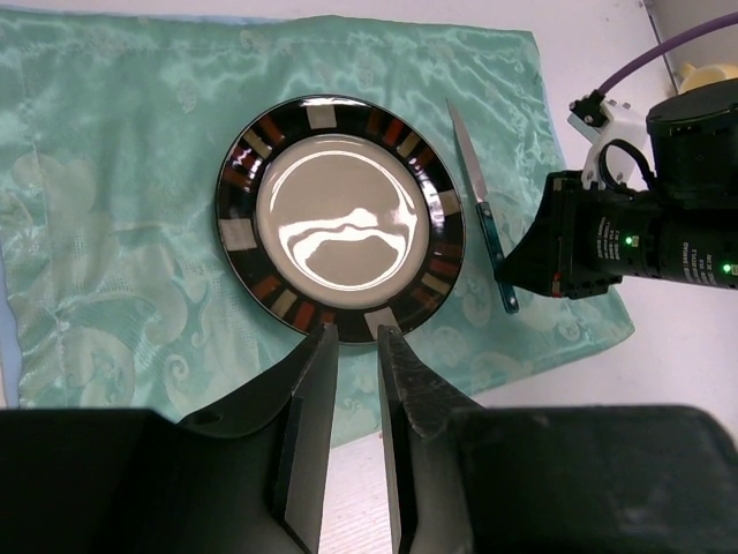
L/R offset from the jaws to the plate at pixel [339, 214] (centimetres; count left as positive): 2.2
the cloth at pixel [123, 110] left or right of hand: left
the blue-handled utensil lateral position vs fingertips (centimetres; positive means left): -11.6
the blue-handled utensil offset from the fingertips along pointing direction (centimetres): 28.8
